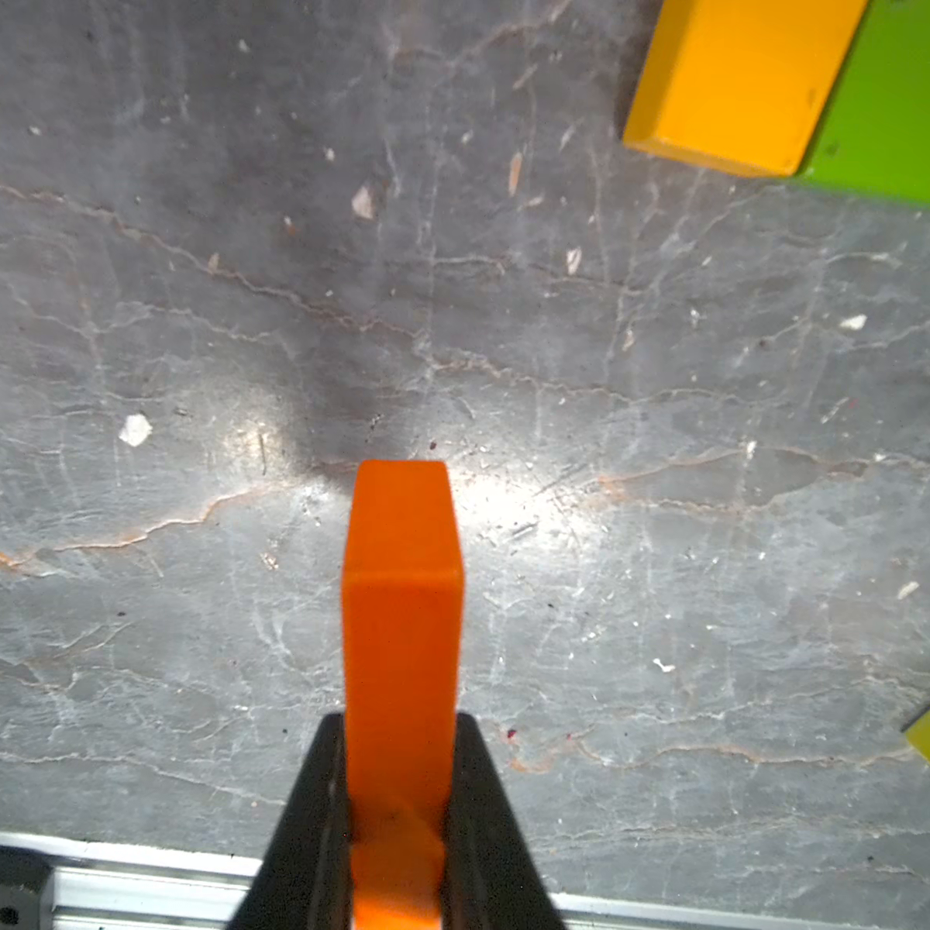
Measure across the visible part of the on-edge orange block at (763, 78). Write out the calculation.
True size ≈ 3.1 cm
Opposite edges: (651, 45), (827, 97)
Size in the image = √((827 - 651)² + (97 - 45)²) = 184 px
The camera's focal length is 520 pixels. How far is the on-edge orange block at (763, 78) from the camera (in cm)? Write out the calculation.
Depth = focal length × true size / size in the image = 520 × 3.1 / 184 = 8.8 cm
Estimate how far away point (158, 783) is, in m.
0.172
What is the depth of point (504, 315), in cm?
11.7
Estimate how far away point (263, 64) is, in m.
0.096
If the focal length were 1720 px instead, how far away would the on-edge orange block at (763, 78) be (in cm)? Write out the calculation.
Depth = focal length × true size / size in the image = 1720 × 3.1 / 184 = 29.0 cm
